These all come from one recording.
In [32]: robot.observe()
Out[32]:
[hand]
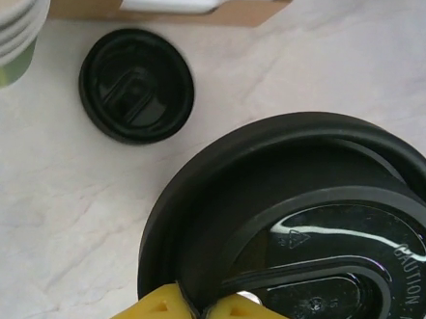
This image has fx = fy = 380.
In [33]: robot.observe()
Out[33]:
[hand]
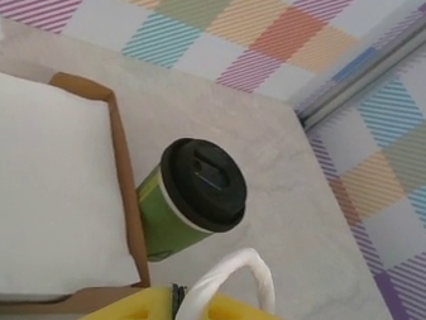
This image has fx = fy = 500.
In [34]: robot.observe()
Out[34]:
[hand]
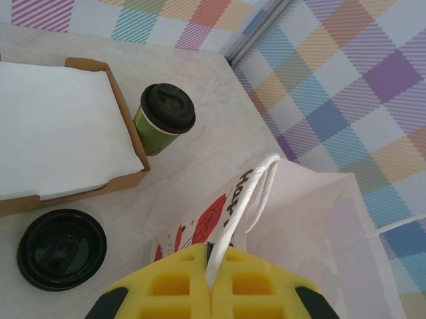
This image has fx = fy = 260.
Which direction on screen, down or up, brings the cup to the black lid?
down
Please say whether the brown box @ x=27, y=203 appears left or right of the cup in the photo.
left
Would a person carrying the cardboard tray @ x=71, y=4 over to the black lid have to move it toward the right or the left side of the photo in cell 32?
right
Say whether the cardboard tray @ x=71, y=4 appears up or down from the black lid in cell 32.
up
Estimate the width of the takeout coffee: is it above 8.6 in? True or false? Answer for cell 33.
false
